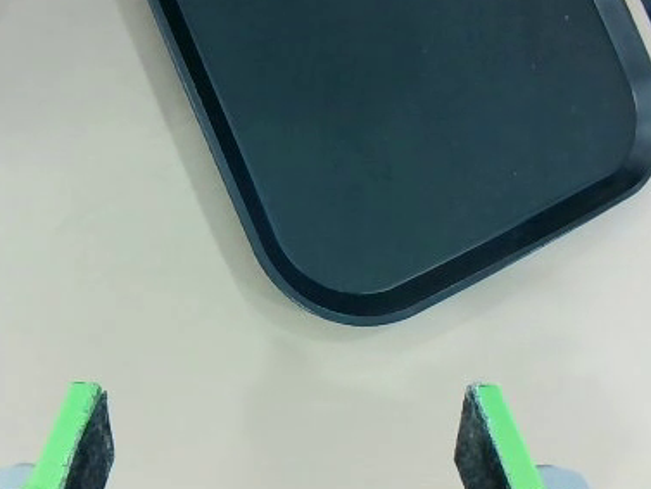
Question: Depth of the large tray at x=368, y=37 from the viewer (m)?
Answer: 0.303 meters

Question: Checking: how far is the point at x=78, y=291 from my camera right now (m)?
Answer: 0.268 meters

Question: The point at x=470, y=192: more than 0.6 meters from the lens or not?
Answer: no

Question: What's the camera depth reading for the point at x=477, y=298 (m)?
Answer: 0.319 meters

Question: Is it the point at x=527, y=486 or the point at x=506, y=146 that's farther from the camera?
Answer: the point at x=506, y=146

